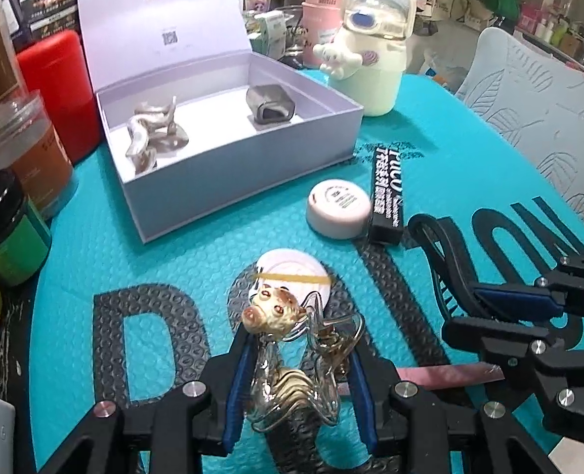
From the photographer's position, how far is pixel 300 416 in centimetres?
14.3

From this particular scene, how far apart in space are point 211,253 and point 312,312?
119 mm

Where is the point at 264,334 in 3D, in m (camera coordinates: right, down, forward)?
(-0.009, 0.033, 0.099)

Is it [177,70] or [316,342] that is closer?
[316,342]

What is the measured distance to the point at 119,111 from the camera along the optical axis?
314 millimetres

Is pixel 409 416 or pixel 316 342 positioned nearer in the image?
pixel 409 416

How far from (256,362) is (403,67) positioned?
37.7cm

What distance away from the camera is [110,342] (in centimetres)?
16.0

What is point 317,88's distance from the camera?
0.303 meters

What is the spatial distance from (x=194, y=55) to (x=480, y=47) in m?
0.577

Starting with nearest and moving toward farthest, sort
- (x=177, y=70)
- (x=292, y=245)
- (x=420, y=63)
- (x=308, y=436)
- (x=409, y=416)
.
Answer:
(x=409, y=416) → (x=308, y=436) → (x=292, y=245) → (x=177, y=70) → (x=420, y=63)

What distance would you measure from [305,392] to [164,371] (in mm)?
101

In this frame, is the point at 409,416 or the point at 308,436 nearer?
the point at 409,416

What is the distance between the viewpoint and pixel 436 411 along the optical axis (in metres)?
0.064

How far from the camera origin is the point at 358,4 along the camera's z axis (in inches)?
10.97

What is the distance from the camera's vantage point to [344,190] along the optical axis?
23.4cm

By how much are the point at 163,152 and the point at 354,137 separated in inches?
7.65

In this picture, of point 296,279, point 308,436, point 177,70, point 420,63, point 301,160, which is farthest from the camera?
point 420,63

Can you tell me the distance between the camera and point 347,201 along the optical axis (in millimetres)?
225

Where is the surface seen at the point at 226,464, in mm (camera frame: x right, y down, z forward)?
(-35, 117, 121)

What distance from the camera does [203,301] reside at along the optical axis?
0.612ft

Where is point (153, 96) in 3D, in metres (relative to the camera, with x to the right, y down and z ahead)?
(-0.177, -0.183, 0.330)

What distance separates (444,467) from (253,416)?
64 mm
